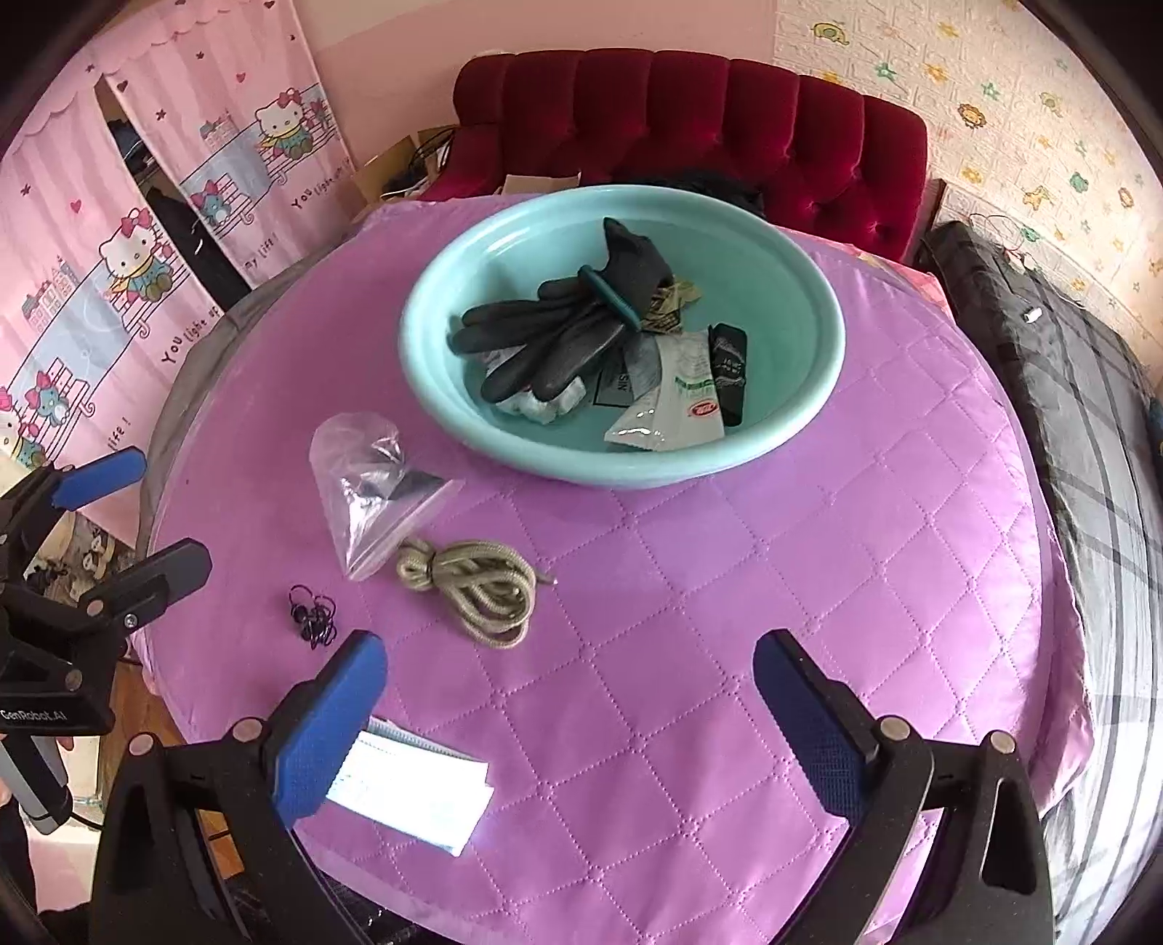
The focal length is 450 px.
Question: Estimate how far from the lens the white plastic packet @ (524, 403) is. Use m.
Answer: Roughly 0.290 meters from the viewpoint.

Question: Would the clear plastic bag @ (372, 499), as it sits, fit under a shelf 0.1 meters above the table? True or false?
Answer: True

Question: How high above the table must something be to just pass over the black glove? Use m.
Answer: Its top is 0.100 meters up.

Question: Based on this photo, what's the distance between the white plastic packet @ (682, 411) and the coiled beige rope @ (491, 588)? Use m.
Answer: Close to 0.156 meters.

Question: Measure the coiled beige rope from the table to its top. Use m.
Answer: It's 0.038 meters tall.

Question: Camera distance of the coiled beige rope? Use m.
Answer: 0.243 meters, roughly.

